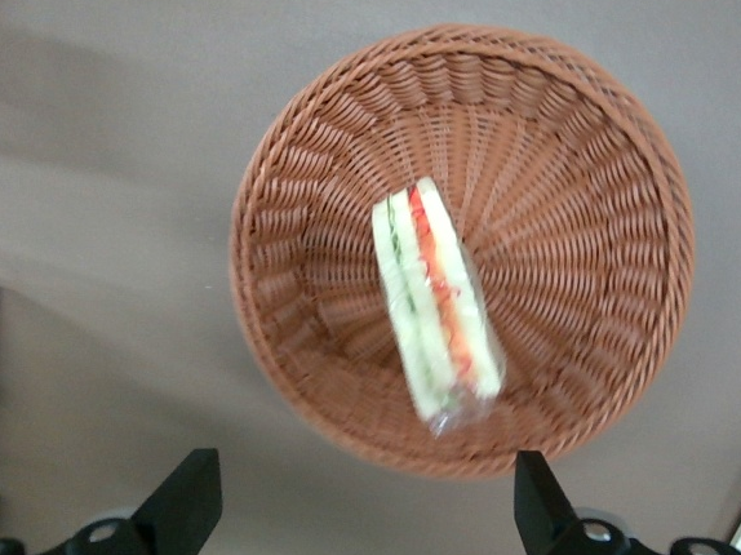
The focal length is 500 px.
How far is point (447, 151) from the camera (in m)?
0.338
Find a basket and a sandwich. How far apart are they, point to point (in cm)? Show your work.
Basket: at (599, 189), depth ~ 33.6 cm
Sandwich: at (438, 310), depth ~ 28.0 cm
Difference in the image plane ~ 13.8 cm
Depth difference = 33.6 - 28.0 = 5.6 cm
Distance = sqrt(difference in the image plane**2 + depth difference**2) = sqrt(13.8**2 + 5.6**2) = 14.9 cm
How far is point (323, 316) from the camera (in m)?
0.379
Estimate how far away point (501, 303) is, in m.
0.362
